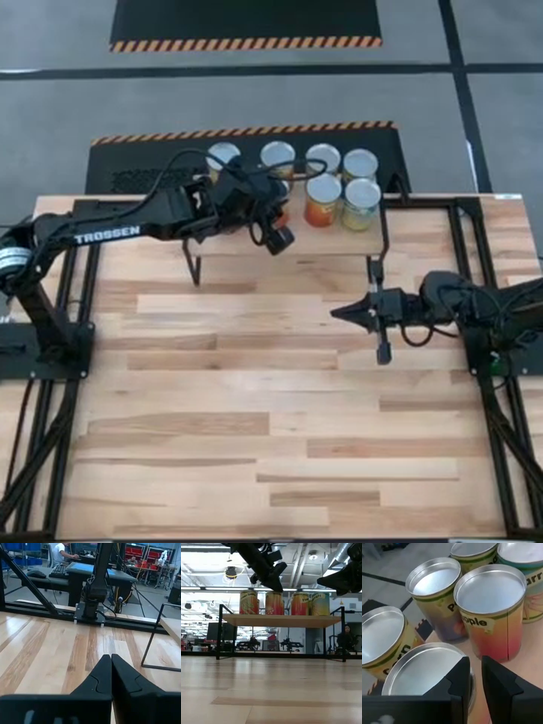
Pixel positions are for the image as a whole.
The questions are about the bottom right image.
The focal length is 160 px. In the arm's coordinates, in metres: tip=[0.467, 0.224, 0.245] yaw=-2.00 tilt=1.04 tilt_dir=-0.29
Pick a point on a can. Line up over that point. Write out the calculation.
Can: at (423, 671)
Where the gripper would land: (475, 664)
Offset right in the image ≈ -0.045 m
Offset up in the image ≈ 0.006 m, ignoring height (the point only appears below the landing spot because of the viewpoint)
Image right, in the arm's axes = (cos(yaw), sin(yaw)) = (cos(-2.00), sin(-2.00)) = (-0.416, -0.909)
Image up, in the arm's axes = (-sin(yaw), cos(yaw)) = (0.909, -0.416)
Move = offset right × image right + offset up × image up = -0.045 × (-0.416, -0.909) + 0.006 × (0.909, -0.416) = (0.024, 0.038) m
New position = tip + move = (0.467, 0.224) + (0.024, 0.038) = (0.491, 0.262) m
Distance to move = √(0.024² + 0.038²) = 0.045 m
Lined up already (within 0.02 m)? 0.045 ≥ 0.02, so no
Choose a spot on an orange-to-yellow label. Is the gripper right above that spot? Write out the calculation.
Orange-to-yellow label: at (492, 637)
Where the gripper would land: (475, 664)
Offset right in the image ≈ 0.014 m
Offset up in the image ≈ 0.045 m
Image right, in the arm's axes = (cos(yaw), sin(yaw)) = (cos(-2.00), sin(-2.00)) = (-0.416, -0.909)
Image up, in the arm's axes = (-sin(yaw), cos(yaw)) = (0.909, -0.416)
Move = offset right × image right + offset up × image up = 0.014 × (-0.416, -0.909) + 0.045 × (0.909, -0.416) = (0.035, -0.031) m
New position = tip + move = (0.467, 0.224) + (0.035, -0.031) = (0.502, 0.193) m
Distance to move = √(0.035² + (-0.031)²) = 0.047 m
Lined up (within 0.02 m)? 0.047 ≥ 0.02, so no
